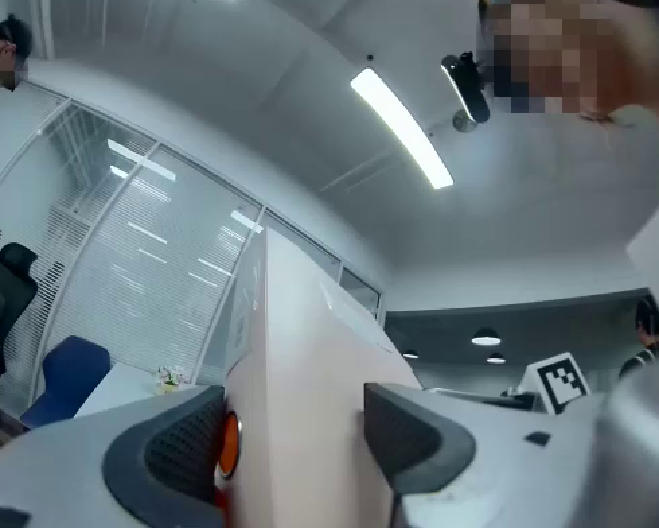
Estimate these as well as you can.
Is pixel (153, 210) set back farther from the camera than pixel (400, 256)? Nope.
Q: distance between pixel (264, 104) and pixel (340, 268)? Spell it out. Two hundred fourteen centimetres.
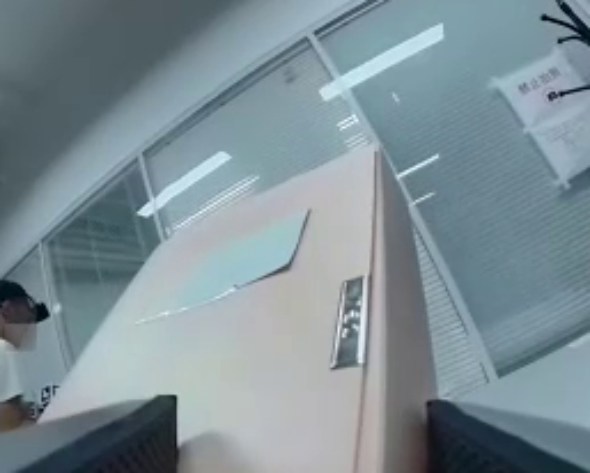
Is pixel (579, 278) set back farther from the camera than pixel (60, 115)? Nope.
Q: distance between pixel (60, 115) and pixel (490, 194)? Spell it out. Two hundred sixty-three centimetres.
